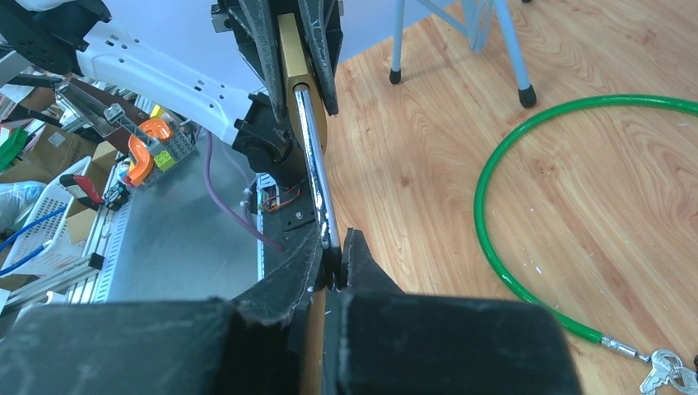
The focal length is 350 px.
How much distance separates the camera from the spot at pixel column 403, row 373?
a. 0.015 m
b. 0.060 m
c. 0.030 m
c
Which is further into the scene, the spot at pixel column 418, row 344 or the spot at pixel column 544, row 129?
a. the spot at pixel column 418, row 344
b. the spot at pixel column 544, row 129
b
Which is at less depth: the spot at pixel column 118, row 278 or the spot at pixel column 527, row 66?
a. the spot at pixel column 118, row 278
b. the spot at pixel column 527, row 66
b
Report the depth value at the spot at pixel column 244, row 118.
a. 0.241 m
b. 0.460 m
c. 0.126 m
b
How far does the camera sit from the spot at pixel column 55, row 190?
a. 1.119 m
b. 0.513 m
a
